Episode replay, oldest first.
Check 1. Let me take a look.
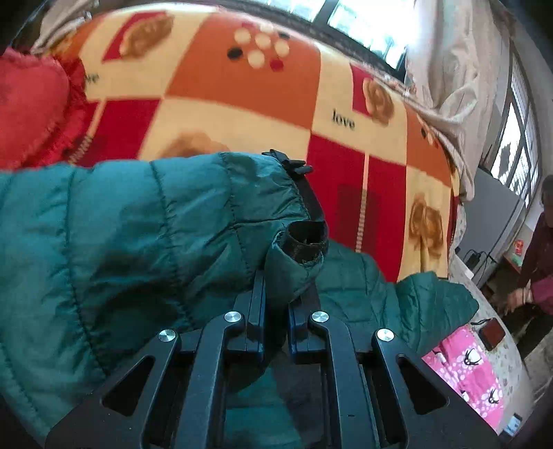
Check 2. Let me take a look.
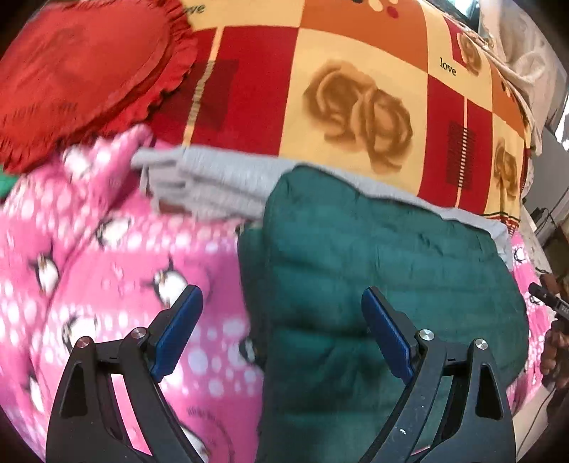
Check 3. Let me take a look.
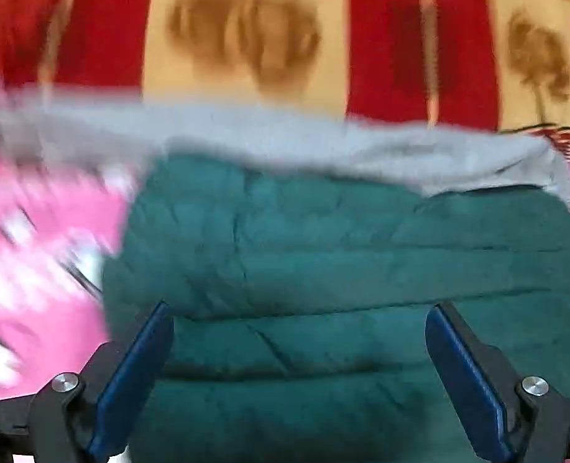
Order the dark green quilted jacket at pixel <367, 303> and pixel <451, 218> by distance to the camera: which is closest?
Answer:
dark green quilted jacket at pixel <367, 303>
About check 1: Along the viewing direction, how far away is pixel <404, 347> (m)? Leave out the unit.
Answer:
0.056
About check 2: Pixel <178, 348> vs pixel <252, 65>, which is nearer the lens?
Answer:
pixel <178, 348>
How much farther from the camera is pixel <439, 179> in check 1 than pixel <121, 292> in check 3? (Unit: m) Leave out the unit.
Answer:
0.273
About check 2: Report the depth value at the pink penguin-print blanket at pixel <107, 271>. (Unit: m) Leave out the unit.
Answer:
0.176
